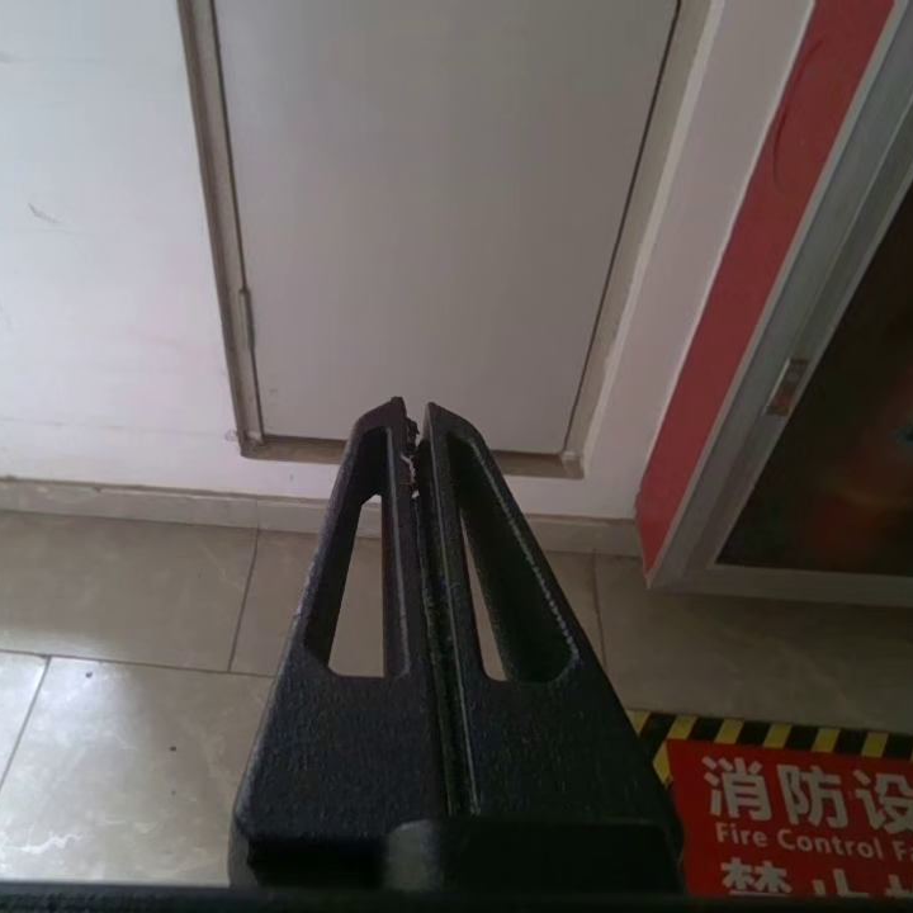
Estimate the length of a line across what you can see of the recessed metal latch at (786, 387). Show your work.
True size ~ 7.4 cm
Opposite edges: (776, 415), (799, 357)
Size in the image = sqrt((799 - 776)**2 + (415 - 357)**2) = 62 px
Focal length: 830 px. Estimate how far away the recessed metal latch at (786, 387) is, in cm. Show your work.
Depth = focal length * true size / size in the image = 830 * 7.4 / 62 = 99.1 cm
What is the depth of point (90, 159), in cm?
102.9
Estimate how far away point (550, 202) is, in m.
1.039
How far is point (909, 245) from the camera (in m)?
0.802
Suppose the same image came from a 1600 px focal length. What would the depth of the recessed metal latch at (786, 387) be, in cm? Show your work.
Depth = focal length * true size / size in the image = 1600 * 7.4 / 62 = 191.0 cm
